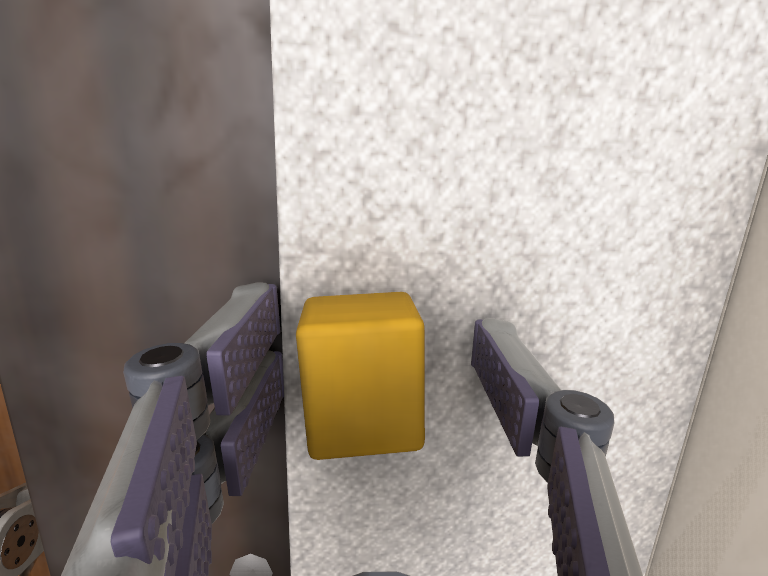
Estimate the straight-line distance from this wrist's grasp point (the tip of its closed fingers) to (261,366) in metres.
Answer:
0.039

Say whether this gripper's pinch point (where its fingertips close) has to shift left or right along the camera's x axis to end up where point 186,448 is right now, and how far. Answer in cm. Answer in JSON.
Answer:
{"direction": "left", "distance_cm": 3.5}

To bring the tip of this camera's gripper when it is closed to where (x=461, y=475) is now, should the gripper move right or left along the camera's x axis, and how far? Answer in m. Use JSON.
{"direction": "right", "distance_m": 0.034}

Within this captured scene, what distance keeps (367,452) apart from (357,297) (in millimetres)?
48

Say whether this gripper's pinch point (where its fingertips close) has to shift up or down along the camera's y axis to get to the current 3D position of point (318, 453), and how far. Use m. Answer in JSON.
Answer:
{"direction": "down", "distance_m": 0.024}

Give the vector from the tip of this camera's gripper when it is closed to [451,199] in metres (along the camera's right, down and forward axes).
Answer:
(0.024, -0.054, 0.000)

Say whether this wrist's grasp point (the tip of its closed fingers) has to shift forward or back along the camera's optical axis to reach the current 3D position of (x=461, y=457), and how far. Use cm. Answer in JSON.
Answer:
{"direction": "forward", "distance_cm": 3.0}

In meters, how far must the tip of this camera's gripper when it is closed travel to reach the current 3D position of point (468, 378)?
0.041

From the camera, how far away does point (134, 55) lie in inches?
4.61

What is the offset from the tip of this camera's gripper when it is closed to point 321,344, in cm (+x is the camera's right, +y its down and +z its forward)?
(-1.5, -0.9, -2.2)

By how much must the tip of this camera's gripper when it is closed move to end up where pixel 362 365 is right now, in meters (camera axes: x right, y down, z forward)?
(-0.004, -0.003, -0.019)

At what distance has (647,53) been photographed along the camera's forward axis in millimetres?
124

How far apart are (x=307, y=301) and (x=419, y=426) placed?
52 millimetres

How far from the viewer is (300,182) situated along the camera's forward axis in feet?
0.410

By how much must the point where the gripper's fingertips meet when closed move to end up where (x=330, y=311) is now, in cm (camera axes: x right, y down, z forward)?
(-1.4, -1.8, -1.2)

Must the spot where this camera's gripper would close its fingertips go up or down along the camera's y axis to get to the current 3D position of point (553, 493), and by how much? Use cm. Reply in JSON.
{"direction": "down", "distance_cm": 1.8}

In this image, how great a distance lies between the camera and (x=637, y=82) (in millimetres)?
126

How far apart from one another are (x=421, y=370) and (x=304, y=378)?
0.108ft

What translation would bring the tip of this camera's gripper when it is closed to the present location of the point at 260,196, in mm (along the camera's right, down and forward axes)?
(-38, -55, 1)

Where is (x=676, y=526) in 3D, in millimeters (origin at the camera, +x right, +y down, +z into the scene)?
(126, 103, 172)
